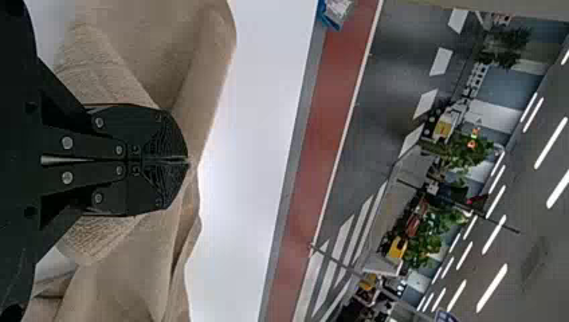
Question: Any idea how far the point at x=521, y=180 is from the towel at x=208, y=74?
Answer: 9.66 m.

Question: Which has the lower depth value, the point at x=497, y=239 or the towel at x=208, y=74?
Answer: The towel at x=208, y=74.

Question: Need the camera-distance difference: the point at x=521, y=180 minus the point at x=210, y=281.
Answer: 7.05 m.

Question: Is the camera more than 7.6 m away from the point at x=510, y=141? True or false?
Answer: True.

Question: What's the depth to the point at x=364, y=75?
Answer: 3.00 m.

